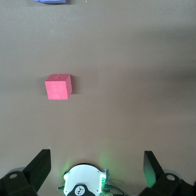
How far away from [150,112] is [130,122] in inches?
3.22

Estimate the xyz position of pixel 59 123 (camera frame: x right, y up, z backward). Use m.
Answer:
(-0.143, -0.094, -0.590)

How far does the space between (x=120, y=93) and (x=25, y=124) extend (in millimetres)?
369

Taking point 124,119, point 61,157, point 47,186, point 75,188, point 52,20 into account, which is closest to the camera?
point 52,20

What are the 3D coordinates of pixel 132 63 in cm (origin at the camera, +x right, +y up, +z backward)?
(10.6, 10.5, -47.6)

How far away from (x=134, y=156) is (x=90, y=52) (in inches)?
17.80

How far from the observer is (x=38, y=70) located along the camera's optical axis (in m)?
0.50

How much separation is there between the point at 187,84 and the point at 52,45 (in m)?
0.44

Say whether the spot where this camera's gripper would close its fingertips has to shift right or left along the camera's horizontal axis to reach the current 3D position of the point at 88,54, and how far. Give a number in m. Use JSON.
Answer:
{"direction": "left", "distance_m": 0.026}

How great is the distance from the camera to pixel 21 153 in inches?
26.18

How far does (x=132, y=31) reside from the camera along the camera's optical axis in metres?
0.44

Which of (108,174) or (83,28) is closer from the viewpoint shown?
(83,28)

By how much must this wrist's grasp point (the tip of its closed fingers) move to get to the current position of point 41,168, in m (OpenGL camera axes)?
(-0.046, 0.006, 0.033)

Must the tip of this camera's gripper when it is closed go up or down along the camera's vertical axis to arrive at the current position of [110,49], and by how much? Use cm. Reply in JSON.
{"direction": "up", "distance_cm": 20.6}

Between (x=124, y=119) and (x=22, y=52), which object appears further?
(x=124, y=119)

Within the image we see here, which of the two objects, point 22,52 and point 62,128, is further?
point 62,128

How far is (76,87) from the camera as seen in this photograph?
1.710ft

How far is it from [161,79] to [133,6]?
22.7 centimetres

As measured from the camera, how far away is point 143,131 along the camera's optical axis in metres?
0.59

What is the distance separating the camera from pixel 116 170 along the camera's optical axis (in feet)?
2.27

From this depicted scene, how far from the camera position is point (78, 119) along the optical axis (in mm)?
579

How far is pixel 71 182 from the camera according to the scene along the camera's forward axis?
0.63 meters

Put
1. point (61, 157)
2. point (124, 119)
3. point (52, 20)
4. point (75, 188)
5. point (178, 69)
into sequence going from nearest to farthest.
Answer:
point (52, 20), point (178, 69), point (124, 119), point (75, 188), point (61, 157)

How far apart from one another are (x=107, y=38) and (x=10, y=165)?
66.4 cm

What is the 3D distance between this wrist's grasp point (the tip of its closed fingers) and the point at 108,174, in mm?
615

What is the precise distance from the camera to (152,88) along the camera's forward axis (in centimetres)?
50.9

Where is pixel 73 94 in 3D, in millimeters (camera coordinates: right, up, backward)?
(-82, 11, -534)
